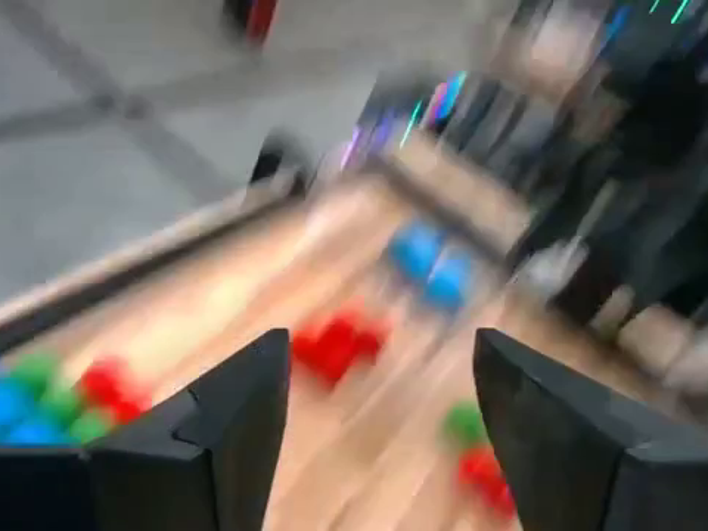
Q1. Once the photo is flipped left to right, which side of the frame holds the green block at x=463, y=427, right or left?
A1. left

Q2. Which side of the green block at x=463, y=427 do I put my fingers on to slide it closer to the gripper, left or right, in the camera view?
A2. right

